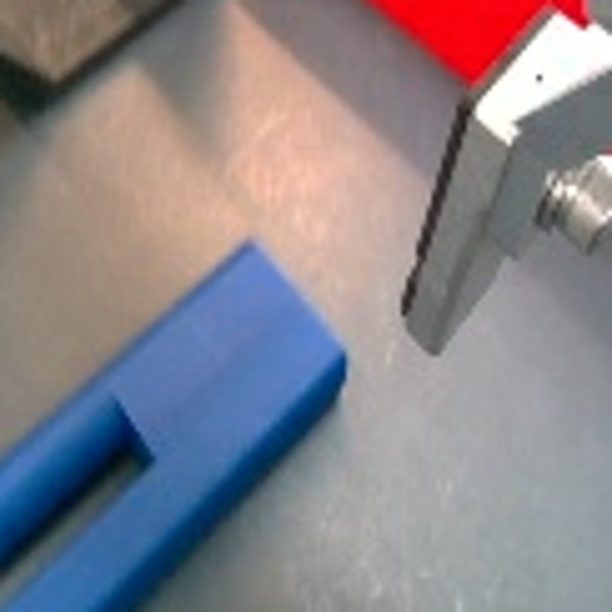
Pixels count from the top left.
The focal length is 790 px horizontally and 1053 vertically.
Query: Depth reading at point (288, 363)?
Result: 19.4 centimeters.
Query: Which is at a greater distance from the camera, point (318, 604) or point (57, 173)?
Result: Point (57, 173).
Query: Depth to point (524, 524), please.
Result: The camera is 20.0 centimeters from point (524, 524).
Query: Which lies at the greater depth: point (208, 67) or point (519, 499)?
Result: It would be point (208, 67).
